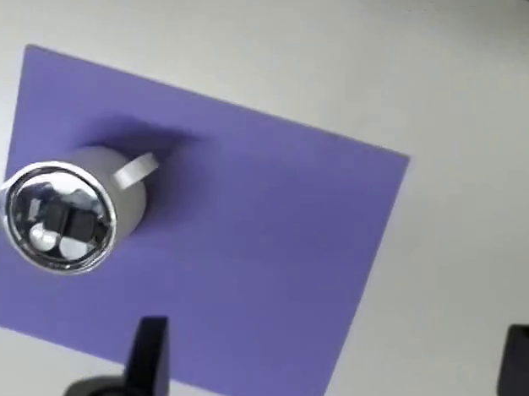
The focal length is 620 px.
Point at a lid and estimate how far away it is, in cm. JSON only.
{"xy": [59, 192], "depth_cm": 45.4}
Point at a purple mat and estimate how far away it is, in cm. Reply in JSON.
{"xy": [260, 235], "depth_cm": 53.9}
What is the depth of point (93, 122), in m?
0.52
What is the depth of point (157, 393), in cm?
13.1
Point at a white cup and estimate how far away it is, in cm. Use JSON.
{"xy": [122, 197], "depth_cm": 46.4}
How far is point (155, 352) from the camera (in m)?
0.14
